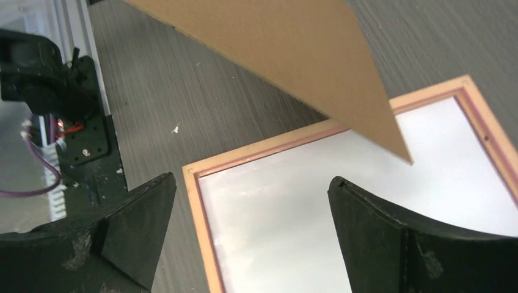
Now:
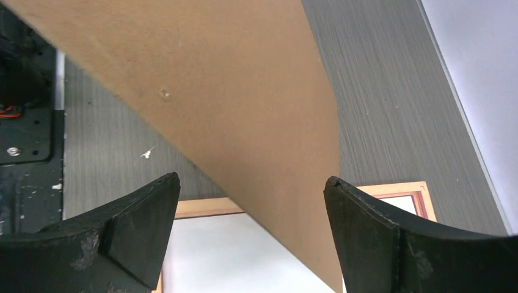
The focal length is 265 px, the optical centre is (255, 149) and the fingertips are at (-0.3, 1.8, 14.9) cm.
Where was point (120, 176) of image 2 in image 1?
[160, 152]
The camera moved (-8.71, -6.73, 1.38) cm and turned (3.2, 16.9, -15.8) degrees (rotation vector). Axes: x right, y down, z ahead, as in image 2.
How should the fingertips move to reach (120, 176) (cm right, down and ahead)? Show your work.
Match in image 1: (160, 152)
Lens distortion: small
Corrected for the turn = (160, 152) rotated by (-3.2, -16.9, 15.8) degrees = (61, 126)
Parallax in x = 61 − 120 = -59 px
Pixels from centre = 61 − 255 = -194 px
Depth = (focal length × move right − pixels from centre × move ahead) ÷ parallax = (265 × (-8.71) − (-194) × 1.38) ÷ (-59) = (-2308.15 − (-267.72)) ÷ (-59) = -2040.43 ÷ (-59) = 34.6 cm
Right of the camera ≈ -17.9 cm
Down from the camera ≈ 3.5 cm
From the fingertips = (right, down, depth) − fingertips = (-17.9, 3.5, 34.6) − (-0.3, 1.8, 14.9) = (-17.6, 1.7, 19.7) cm
Between the fingers? no
